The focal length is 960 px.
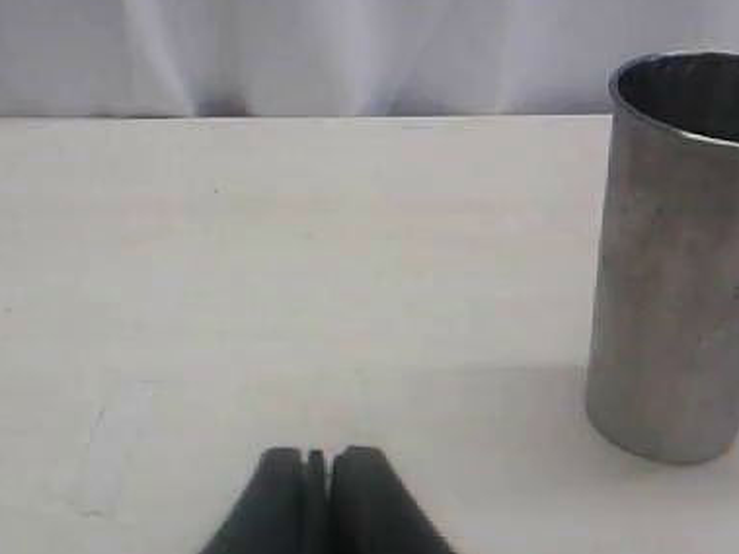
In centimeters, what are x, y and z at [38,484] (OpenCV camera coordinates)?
(-12.9, 8.1, 36.9)

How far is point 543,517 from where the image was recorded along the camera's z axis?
36.2 centimetres

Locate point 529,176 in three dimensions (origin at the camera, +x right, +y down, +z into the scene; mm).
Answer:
(100, -63, 607)

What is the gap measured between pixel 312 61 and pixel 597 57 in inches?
7.81

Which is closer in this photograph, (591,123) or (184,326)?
(184,326)

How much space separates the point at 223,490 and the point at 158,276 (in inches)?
6.41

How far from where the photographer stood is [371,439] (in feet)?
1.297

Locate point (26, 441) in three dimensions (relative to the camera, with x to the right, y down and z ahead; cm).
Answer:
(-14.1, 6.8, 38.9)

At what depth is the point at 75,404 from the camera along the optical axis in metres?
0.409

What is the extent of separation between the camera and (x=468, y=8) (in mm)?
657

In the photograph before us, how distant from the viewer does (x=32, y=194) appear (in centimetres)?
57.3

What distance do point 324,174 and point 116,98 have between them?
0.170 meters

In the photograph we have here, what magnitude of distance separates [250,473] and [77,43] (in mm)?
383

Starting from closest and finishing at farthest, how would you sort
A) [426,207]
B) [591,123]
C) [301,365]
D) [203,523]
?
[203,523] < [301,365] < [426,207] < [591,123]

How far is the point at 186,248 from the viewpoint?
20.63 inches

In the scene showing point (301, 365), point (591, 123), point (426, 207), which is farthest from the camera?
point (591, 123)

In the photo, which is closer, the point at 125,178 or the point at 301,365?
the point at 301,365

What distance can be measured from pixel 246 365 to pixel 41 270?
0.140m

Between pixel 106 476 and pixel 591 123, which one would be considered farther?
pixel 591 123

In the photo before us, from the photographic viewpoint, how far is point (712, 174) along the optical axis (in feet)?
1.019

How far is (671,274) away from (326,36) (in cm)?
37.6

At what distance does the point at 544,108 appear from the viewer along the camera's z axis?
700mm

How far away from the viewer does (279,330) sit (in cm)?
46.1
